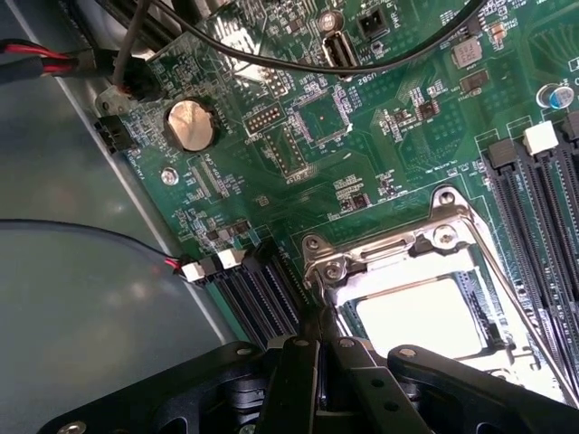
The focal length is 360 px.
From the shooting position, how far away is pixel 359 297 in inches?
6.05

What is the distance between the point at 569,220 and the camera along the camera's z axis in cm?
12.2

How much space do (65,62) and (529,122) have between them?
0.500 feet

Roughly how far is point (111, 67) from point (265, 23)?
0.179 feet

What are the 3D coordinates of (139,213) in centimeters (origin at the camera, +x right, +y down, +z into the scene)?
(-6.9, -0.3, 16.4)

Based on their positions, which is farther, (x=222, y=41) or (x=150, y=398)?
(x=222, y=41)

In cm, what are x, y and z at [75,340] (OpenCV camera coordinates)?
(-7.2, 4.0, 12.0)

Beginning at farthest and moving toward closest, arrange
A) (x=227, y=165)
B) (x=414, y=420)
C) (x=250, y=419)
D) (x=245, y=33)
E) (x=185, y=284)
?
(x=185, y=284), (x=227, y=165), (x=245, y=33), (x=250, y=419), (x=414, y=420)

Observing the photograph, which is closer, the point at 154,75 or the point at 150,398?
the point at 150,398

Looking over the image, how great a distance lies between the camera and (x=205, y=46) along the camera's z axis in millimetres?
135

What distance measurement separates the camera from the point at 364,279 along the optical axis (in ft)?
0.482

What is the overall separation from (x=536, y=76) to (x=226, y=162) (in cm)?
11.4

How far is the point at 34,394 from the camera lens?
10.4 cm

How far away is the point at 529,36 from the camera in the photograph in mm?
108

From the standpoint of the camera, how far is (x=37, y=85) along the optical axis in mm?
138

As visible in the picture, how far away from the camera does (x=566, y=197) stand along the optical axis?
0.119 meters

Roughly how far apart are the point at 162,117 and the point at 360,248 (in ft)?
0.328

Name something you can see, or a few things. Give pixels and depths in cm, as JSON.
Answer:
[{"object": "cpu", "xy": [422, 316], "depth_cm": 14.6}, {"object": "coin battery", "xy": [192, 124], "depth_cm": 14.3}]
